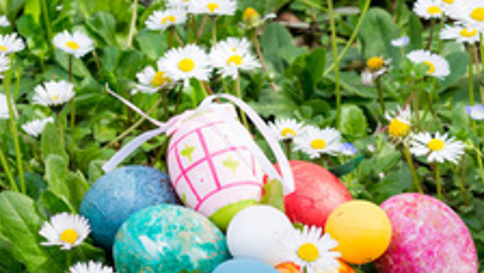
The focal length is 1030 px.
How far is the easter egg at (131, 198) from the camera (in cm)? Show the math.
Endpoints: (90, 235), (169, 180)
Actual span: about 20.7 cm
Span in the image = sqrt((169 - 90)^2 + (235 - 180)^2) = 96 px
Depth = focal length * actual span / span in the image = 1030 * 20.7 / 96 = 222.1 cm
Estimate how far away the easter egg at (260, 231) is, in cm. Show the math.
Endpoints: (226, 231), (293, 231)
Actual span: about 13.5 cm
Span in the image = 293 - 226 = 67 px
Depth = focal length * actual span / span in the image = 1030 * 13.5 / 67 = 207.5 cm
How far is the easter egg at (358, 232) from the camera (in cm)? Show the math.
Endpoints: (324, 231), (392, 231)
Actual span: about 14.2 cm
Span in the image = 392 - 324 = 68 px
Depth = focal length * actual span / span in the image = 1030 * 14.2 / 68 = 215.1 cm
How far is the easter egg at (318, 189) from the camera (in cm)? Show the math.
Endpoints: (284, 197), (352, 197)
Actual span: about 15.0 cm
Span in the image = 352 - 284 = 68 px
Depth = focal length * actual span / span in the image = 1030 * 15.0 / 68 = 227.2 cm
